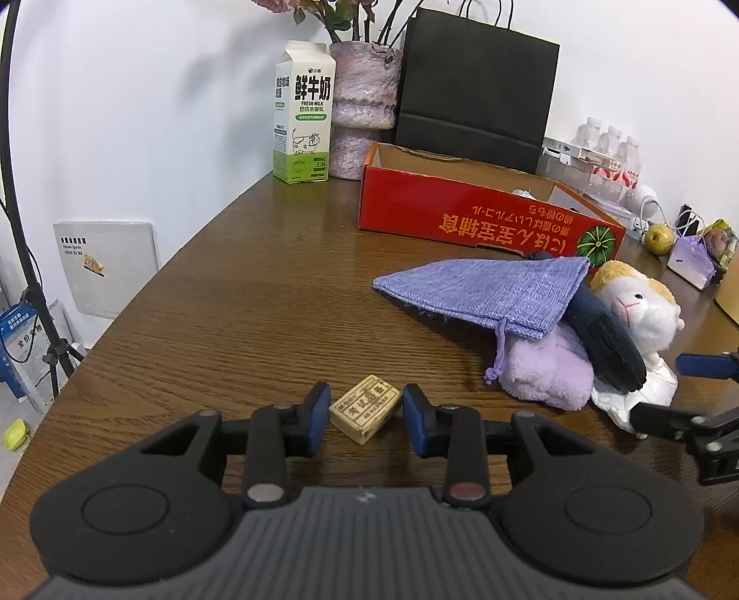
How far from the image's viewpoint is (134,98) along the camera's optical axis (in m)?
0.540

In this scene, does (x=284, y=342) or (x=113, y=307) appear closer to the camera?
(x=284, y=342)

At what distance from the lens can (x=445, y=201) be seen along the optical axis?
33.8 cm

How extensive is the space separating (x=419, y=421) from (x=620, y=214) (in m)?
0.678

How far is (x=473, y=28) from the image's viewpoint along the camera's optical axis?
40.4 cm

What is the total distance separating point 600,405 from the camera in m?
0.174

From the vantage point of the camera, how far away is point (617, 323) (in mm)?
167

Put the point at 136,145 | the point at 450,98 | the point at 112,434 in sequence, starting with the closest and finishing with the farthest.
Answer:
the point at 112,434 < the point at 450,98 < the point at 136,145

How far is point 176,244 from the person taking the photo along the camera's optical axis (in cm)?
75.2

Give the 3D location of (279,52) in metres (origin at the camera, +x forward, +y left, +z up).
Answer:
(0.517, 0.171, 0.495)

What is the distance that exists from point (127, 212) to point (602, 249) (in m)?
0.983

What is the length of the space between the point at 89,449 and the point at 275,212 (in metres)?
0.331

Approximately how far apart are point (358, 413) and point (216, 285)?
166mm

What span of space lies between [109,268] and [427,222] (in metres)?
0.904

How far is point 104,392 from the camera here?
5.87 inches

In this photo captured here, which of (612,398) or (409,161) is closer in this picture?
(612,398)

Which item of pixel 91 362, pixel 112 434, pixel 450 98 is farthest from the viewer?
pixel 450 98

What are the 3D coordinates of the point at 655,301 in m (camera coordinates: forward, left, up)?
(0.189, -0.212, 0.005)

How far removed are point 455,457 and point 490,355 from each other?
0.511 feet

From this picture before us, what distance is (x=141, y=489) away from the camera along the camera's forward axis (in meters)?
0.051

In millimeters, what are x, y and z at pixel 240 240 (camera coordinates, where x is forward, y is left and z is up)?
(320, 125, 66)

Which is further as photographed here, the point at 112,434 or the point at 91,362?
the point at 91,362

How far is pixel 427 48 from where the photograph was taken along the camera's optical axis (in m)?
0.430
